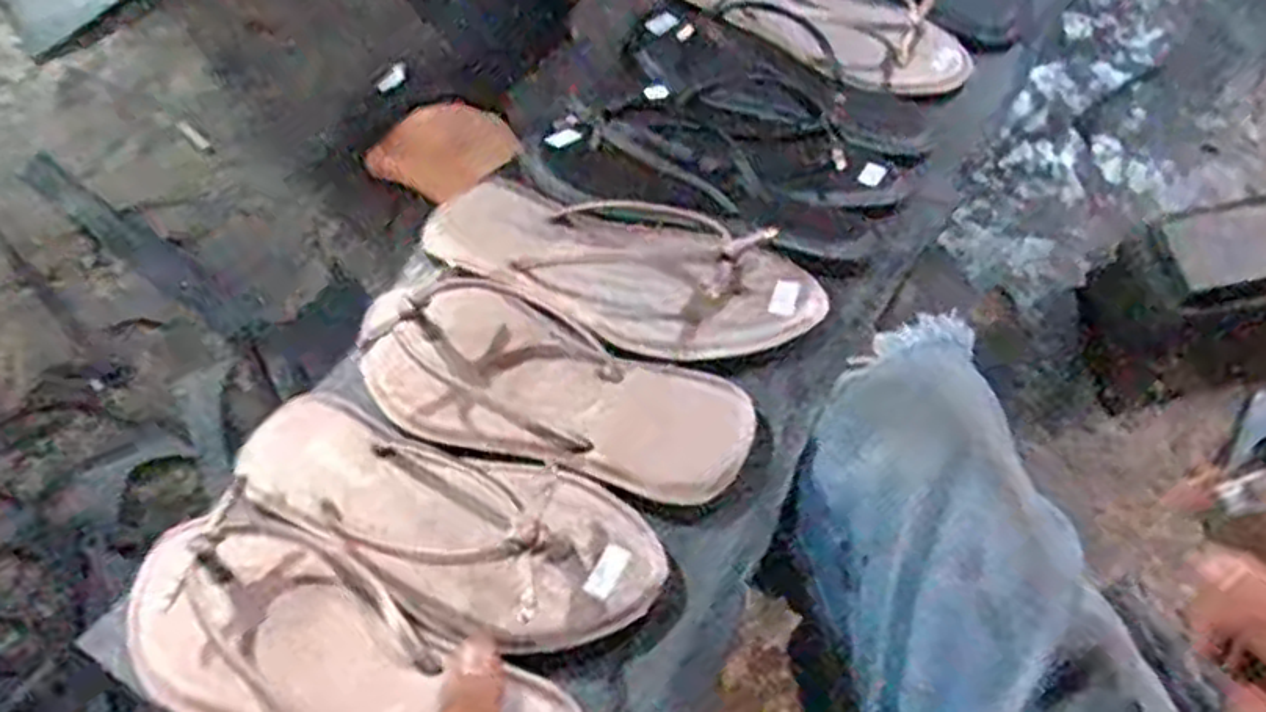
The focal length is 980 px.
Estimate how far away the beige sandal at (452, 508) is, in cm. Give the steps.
Opposite edges: (238, 453), (653, 604)
Real size ~ 20.8 cm
Size in the image = sqrt((653 - 238)**2 + (604 - 453)**2) = 442 px
Depth = focal length * real size / size in the image = 980 * 20.8 / 442 = 46.1 cm
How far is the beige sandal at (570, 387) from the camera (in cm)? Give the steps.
Opposite edges: (360, 327), (746, 456)
Real size ~ 20.5 cm
Size in the image = sqrt((746 - 360)**2 + (456 - 327)**2) = 407 px
Depth = focal length * real size / size in the image = 980 * 20.5 / 407 = 49.4 cm
